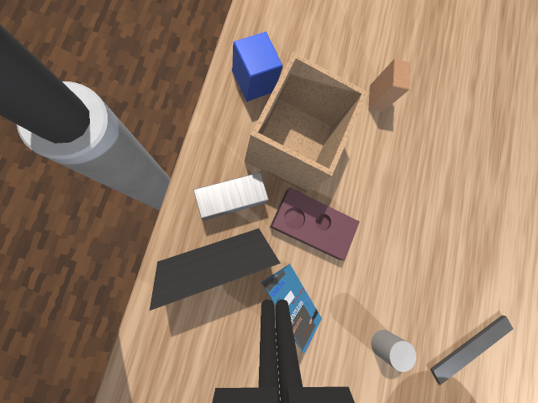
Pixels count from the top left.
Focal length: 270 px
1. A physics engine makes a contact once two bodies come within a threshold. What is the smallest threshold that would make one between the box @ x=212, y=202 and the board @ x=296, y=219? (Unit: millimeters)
about 18 mm
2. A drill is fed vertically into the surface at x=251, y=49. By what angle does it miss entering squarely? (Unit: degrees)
about 0 degrees
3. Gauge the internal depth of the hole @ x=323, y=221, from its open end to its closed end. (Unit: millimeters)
about 7 mm
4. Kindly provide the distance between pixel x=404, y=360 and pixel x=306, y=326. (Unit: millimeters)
about 113 mm
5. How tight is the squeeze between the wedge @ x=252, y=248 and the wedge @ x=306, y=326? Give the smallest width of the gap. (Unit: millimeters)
about 18 mm
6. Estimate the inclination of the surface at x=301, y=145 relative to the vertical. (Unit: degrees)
about 90 degrees
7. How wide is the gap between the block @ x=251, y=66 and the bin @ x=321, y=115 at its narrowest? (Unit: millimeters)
about 7 mm
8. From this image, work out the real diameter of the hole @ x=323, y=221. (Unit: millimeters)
about 20 mm
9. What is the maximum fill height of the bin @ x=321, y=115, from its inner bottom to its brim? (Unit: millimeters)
about 81 mm
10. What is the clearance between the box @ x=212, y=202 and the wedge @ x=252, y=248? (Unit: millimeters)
about 27 mm
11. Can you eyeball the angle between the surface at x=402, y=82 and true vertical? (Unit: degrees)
about 89 degrees
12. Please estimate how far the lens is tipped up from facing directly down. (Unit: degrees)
about 12 degrees
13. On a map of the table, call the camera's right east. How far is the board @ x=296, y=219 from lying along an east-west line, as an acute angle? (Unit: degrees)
about 24 degrees
